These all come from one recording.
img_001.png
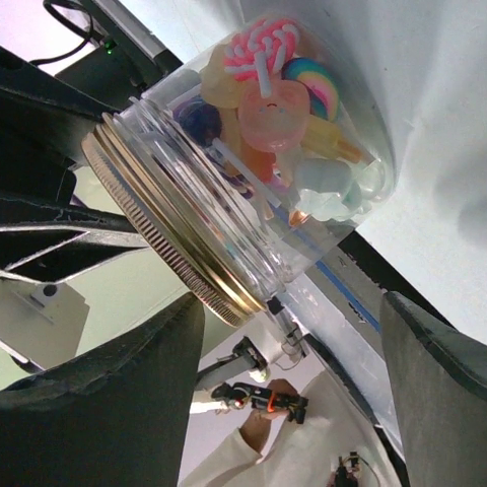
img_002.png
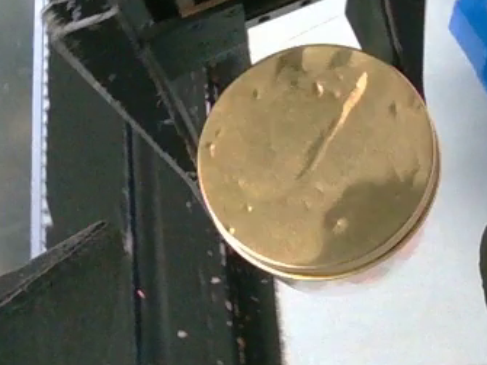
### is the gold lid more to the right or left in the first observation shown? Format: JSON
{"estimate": "left"}

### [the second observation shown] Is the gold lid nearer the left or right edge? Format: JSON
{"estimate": "right"}

